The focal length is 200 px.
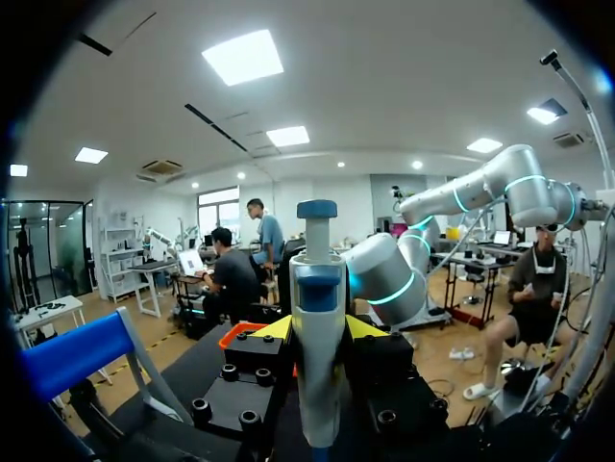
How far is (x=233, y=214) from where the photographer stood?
5561mm

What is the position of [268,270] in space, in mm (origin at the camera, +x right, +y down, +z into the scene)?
(-626, 383, 2542)

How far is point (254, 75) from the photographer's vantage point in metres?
1.35

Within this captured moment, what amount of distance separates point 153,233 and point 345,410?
284.6 centimetres

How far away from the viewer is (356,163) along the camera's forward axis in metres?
4.31

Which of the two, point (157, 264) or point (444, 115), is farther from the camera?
point (157, 264)

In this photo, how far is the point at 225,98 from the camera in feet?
5.50

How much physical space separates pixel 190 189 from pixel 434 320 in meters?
6.15

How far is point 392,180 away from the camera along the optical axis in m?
5.24

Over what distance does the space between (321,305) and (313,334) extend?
0.054 feet

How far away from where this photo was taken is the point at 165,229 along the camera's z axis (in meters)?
4.43

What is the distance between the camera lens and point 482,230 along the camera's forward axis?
357.1cm

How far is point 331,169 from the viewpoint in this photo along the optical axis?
15.712 feet

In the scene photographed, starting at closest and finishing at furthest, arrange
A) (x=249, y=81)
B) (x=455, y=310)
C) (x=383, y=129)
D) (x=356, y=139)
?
(x=249, y=81) < (x=455, y=310) < (x=383, y=129) < (x=356, y=139)

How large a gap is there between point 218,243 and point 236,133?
1.85 m

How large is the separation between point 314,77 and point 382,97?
0.88m

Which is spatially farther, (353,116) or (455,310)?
(353,116)

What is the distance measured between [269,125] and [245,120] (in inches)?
14.90

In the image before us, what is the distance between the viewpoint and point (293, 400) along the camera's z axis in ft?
1.19

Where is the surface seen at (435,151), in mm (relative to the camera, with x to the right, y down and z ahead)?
(2493, -1885, 3489)

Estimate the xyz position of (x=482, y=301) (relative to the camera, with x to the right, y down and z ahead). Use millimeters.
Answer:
(2442, 898, 2184)

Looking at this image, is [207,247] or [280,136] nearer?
[280,136]

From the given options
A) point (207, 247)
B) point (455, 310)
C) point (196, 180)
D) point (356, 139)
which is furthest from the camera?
point (207, 247)
